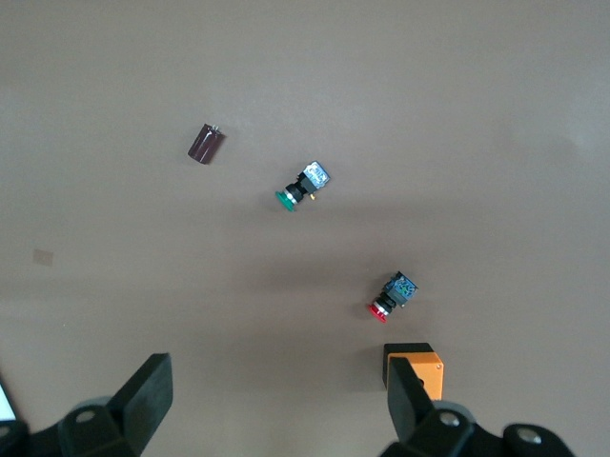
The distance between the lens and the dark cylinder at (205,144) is 52 cm.
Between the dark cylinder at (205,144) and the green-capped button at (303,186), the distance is 15 cm.
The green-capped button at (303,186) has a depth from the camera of 53 cm.
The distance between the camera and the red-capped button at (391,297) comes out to 57 cm.
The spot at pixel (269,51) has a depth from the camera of 52 cm.
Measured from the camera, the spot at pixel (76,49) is 51 cm away.
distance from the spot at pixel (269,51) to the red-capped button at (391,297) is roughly 40 cm
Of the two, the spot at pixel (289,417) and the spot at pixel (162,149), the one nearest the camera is the spot at pixel (162,149).
